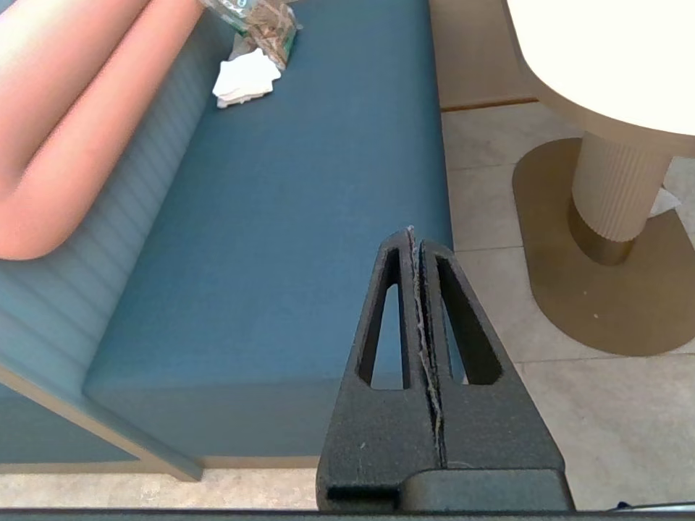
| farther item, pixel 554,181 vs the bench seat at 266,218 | pixel 554,181 |
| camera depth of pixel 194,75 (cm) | 107 |
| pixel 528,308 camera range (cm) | 107 |
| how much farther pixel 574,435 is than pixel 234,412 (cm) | 14 |
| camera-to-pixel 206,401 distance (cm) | 71 |
